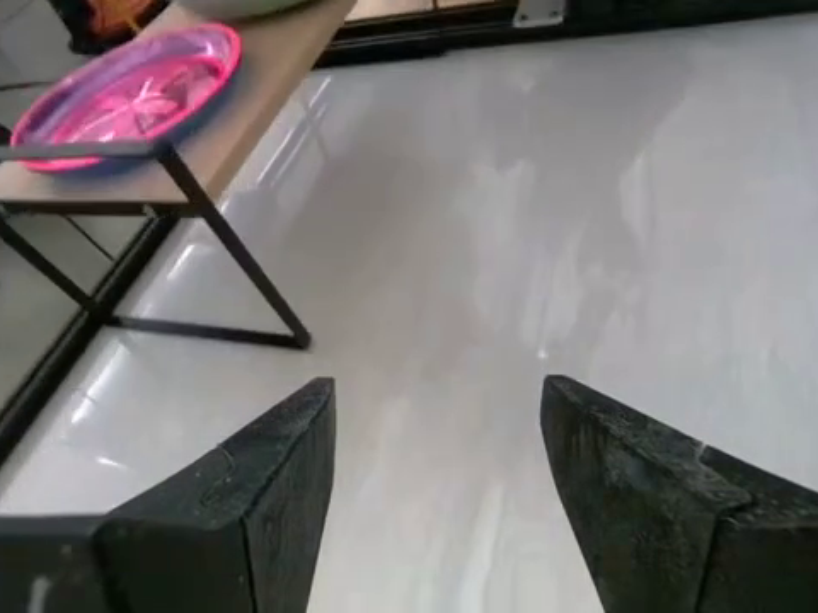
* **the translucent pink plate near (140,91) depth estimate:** 37.0 cm.
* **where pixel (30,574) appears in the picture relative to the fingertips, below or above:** Below.
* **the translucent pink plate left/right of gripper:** Left.
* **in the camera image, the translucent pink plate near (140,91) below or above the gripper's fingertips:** Above.
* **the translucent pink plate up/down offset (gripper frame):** Up 7.0 cm.
